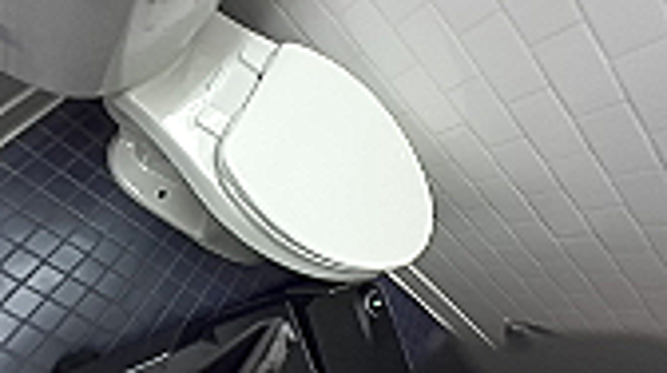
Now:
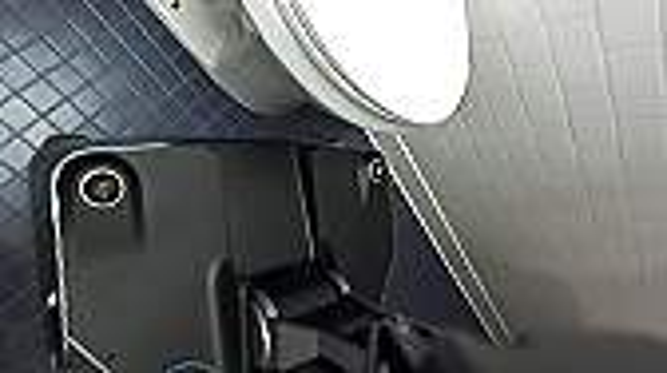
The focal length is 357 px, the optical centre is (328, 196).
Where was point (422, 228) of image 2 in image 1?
[439, 321]
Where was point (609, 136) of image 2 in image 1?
[580, 224]
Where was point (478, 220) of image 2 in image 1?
[490, 306]
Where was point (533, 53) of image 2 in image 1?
[485, 170]
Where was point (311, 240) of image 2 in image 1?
out of view
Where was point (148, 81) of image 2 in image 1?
[147, 269]
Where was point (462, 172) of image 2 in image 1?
[459, 267]
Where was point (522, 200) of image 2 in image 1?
[524, 284]
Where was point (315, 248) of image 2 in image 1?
out of view
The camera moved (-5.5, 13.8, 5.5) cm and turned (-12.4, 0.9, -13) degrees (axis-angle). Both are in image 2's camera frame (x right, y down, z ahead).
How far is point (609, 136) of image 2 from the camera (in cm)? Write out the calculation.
Same point in image 1: (580, 224)
Lens distortion: small
Corrected for the turn = (580, 224) rotated by (12.4, -0.9, 13) degrees = (565, 202)
Parallax in y = 202 - 136 = 66 px
Pixels from centre = 202 - 196 = 6 px
Depth = (focal length * move down - pixels from centre * move ahead) / parallax = (357 * 13.8 - 6 * 5.5) / 66 = (4926.6 - 33) / 66 = 4893.6 / 66 = 74.1 cm
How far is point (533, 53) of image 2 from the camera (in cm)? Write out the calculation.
Same point in image 1: (485, 170)
Lens distortion: small
Corrected for the turn = (485, 170) rotated by (12.4, -0.9, 13) degrees = (494, 128)
Parallax in y = 128 - 53 = 75 px
Pixels from centre = 128 - 196 = -68 px
Depth = (focal length * move down - pixels from centre * move ahead) / parallax = (357 * 13.8 - (-68) * 5.5) / 75 = (4926.6 - (-374)) / 75 = 5300.6 / 75 = 70.7 cm
